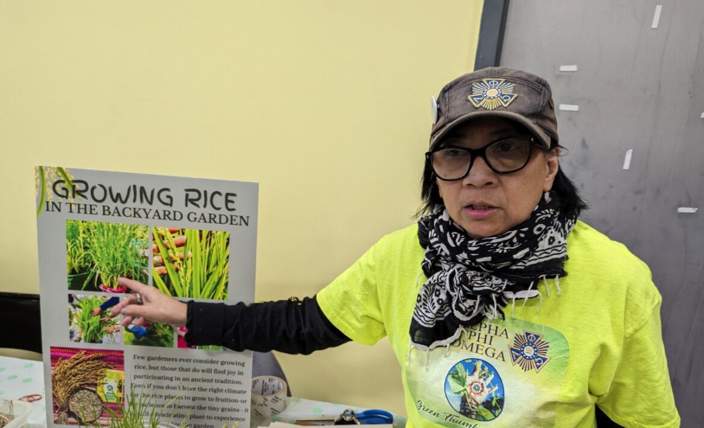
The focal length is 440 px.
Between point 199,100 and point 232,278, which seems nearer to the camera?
point 232,278

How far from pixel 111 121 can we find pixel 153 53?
0.72 feet

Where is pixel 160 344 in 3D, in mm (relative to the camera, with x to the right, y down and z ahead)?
(-414, 281, 962)

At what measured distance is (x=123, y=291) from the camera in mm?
936

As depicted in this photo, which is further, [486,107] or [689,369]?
[689,369]

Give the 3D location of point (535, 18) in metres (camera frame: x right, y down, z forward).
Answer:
(0.45, -0.47, 1.08)

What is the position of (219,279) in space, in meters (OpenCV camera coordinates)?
(-0.28, 0.14, 0.94)

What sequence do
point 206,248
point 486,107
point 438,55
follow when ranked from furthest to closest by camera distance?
1. point 438,55
2. point 206,248
3. point 486,107

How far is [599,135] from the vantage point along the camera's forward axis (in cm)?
111

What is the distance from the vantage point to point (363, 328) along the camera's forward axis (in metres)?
1.00

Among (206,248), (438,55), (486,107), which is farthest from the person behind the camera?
(438,55)

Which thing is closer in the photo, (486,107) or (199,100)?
(486,107)

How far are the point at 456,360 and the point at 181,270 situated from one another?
23.0 inches

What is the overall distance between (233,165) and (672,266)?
3.92ft

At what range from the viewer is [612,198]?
1.15 meters

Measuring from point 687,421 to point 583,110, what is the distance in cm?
94

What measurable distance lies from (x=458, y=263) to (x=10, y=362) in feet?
4.37

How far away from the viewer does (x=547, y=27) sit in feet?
3.54

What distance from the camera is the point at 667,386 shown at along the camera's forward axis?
0.82 metres

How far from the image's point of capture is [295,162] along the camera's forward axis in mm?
1207

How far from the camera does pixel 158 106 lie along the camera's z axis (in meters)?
1.18

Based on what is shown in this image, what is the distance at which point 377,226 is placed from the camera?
4.08 ft

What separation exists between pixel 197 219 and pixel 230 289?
0.54ft
